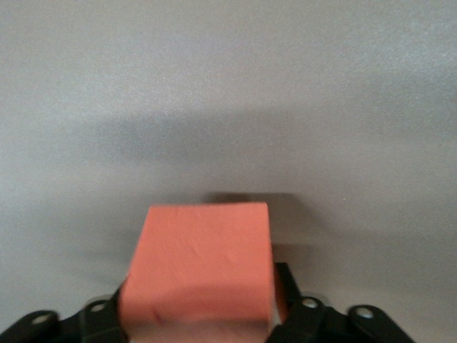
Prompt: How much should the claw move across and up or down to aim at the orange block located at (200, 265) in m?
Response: Left 0.003 metres, up 0.024 metres.

